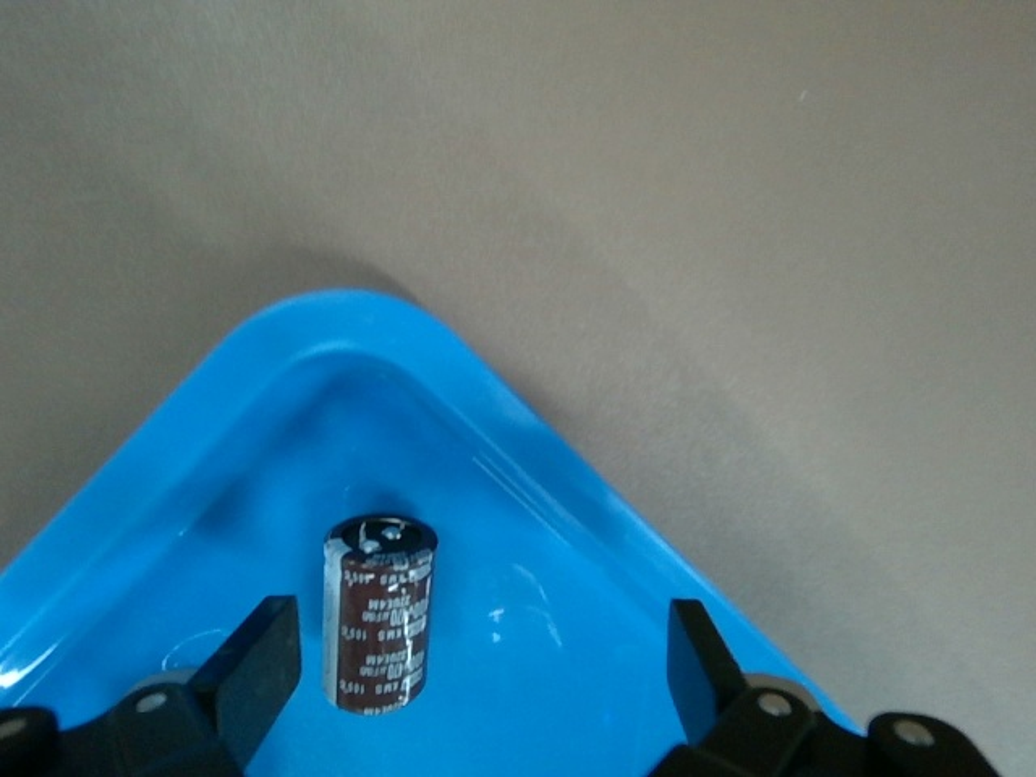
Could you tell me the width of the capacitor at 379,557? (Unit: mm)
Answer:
27mm
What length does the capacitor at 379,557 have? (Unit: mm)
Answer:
53mm
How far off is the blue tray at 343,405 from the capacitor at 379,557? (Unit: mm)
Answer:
43mm
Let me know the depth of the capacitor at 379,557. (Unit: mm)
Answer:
161mm
